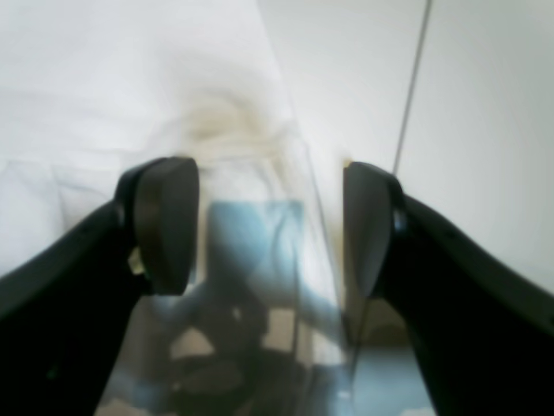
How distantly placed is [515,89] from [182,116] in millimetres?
121

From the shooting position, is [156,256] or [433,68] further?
[433,68]

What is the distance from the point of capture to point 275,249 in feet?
0.378

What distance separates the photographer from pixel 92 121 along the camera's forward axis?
11.4cm

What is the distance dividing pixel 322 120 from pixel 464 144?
0.053m

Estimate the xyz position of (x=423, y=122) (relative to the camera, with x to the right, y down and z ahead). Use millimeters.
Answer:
(53, -31, 116)

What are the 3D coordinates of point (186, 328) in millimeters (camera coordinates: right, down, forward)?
(-35, 46, 120)

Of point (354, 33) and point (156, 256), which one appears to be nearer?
point (156, 256)

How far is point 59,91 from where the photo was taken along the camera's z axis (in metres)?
0.114

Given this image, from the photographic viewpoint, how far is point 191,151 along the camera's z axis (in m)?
0.115

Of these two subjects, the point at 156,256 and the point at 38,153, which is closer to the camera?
the point at 156,256

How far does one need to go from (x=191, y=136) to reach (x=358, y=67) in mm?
65

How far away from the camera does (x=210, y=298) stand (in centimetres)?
11.9

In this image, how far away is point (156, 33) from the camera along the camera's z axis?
113mm

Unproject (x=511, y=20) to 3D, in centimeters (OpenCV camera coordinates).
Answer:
(8.4, -6.7, 11.4)

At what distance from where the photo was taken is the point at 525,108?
0.381 feet

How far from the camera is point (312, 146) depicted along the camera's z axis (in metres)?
0.115

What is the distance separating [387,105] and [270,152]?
0.149 feet

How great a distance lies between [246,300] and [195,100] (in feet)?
0.249

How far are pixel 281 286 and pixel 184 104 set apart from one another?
7.5cm

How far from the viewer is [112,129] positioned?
114mm
